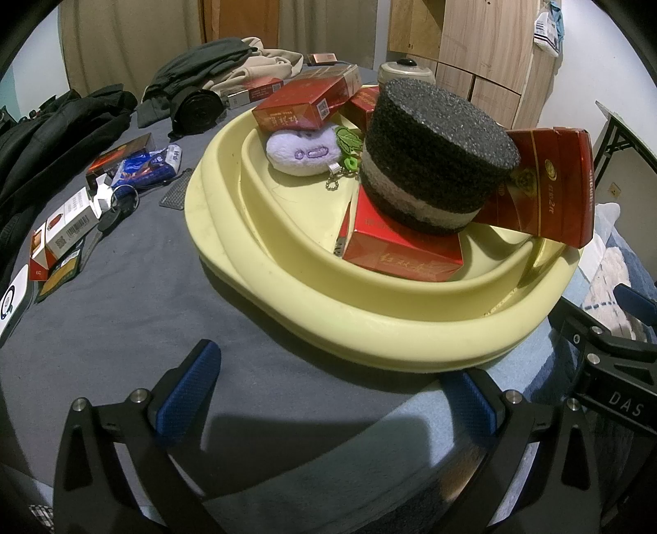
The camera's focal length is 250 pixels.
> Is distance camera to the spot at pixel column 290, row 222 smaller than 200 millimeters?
Yes.
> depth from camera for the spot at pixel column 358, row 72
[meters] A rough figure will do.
0.16 meters.
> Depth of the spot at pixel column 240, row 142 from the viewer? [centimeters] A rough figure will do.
15 centimeters.
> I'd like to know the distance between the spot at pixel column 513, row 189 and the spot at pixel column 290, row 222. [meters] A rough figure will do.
0.11 meters.
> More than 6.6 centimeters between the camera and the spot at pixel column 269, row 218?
Yes.
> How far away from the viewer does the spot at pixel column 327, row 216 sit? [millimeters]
147 millimeters.
